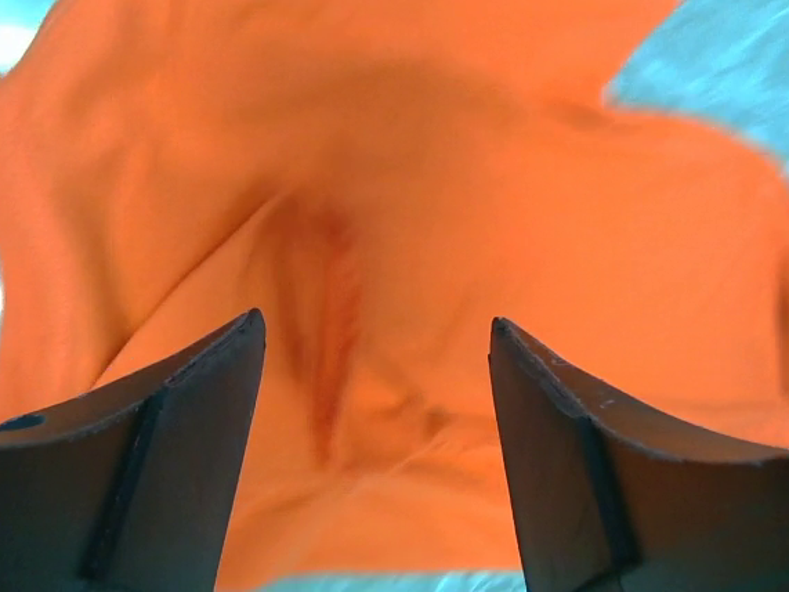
Measured at the fingertips, my distance to the orange cloth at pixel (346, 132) is 12.1 centimetres.
